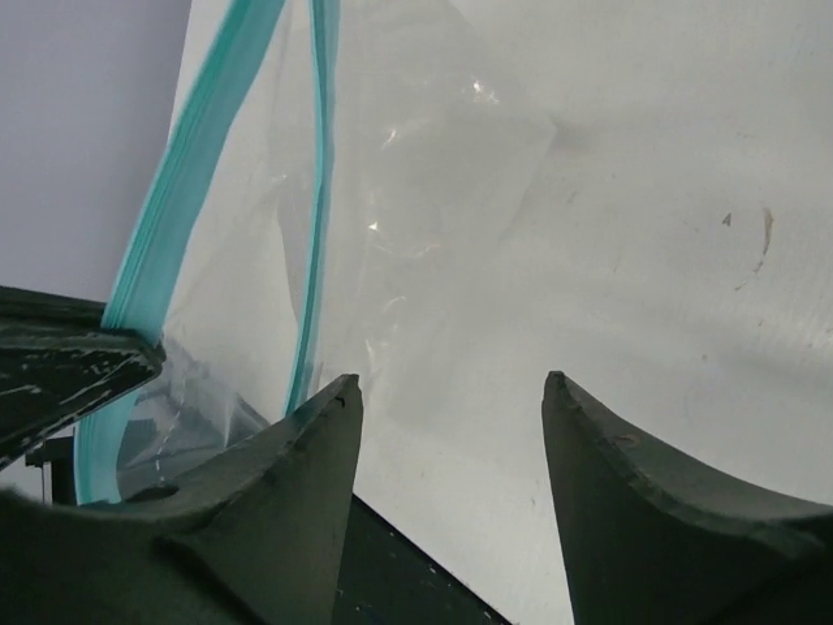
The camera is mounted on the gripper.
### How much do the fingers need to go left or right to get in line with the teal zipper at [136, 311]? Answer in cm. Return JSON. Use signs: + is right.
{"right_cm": -7.2}

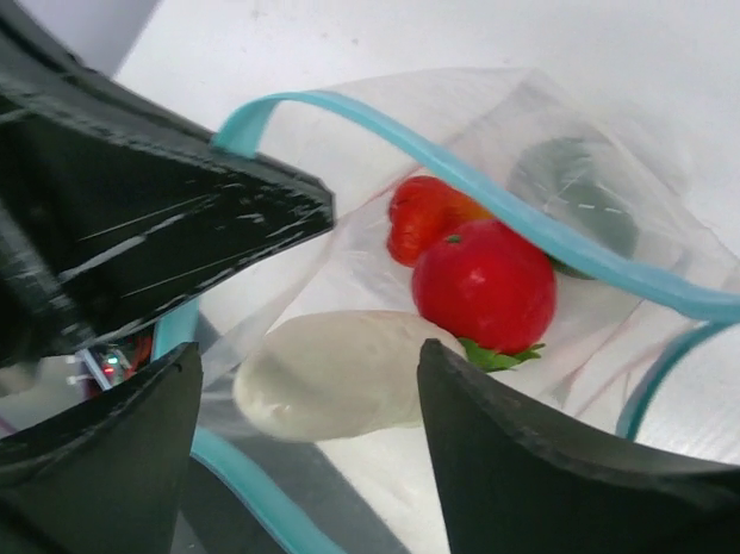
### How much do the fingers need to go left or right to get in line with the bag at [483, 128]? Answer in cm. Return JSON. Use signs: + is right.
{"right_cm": 12.8}

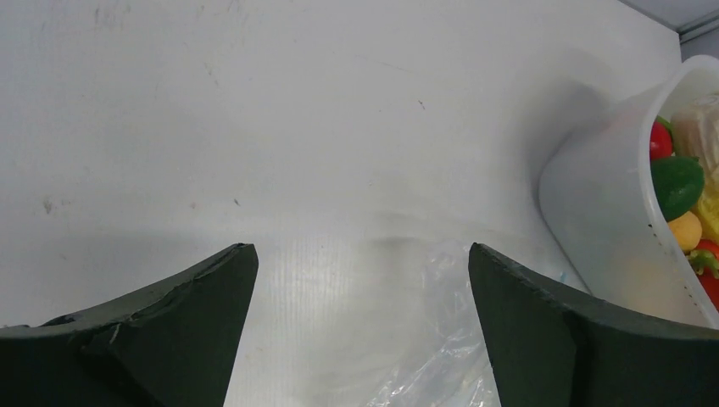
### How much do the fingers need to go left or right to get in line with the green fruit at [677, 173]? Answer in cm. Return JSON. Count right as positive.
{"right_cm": 32.3}

